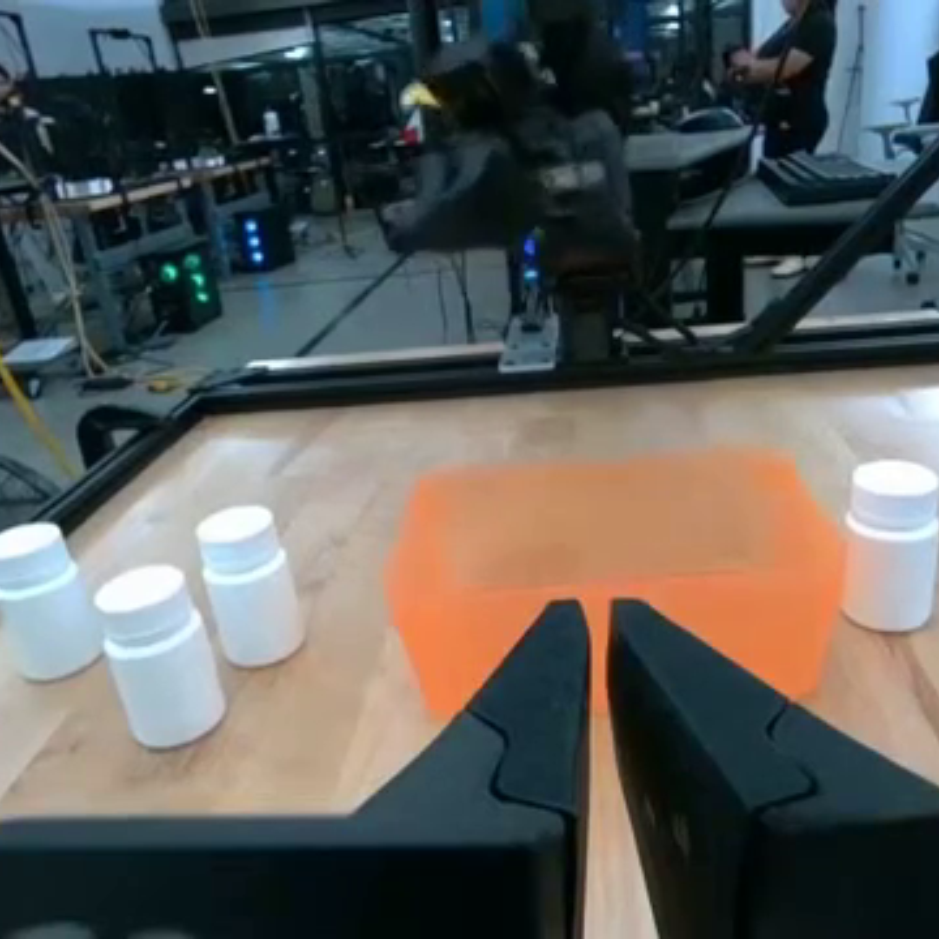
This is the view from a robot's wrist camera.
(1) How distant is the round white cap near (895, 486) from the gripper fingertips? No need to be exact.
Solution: 30 cm
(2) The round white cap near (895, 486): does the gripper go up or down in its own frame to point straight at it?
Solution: down
